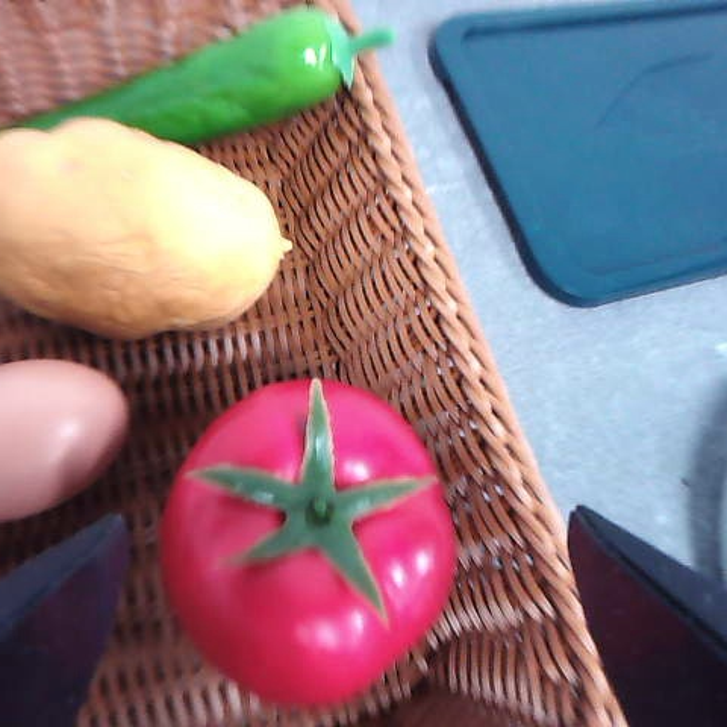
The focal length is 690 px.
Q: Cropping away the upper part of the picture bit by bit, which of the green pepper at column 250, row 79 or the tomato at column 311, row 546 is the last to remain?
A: the tomato
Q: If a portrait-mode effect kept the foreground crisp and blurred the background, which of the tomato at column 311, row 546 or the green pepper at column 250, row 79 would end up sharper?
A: the tomato
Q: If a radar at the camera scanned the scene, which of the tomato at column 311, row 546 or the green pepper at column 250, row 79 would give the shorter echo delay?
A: the tomato
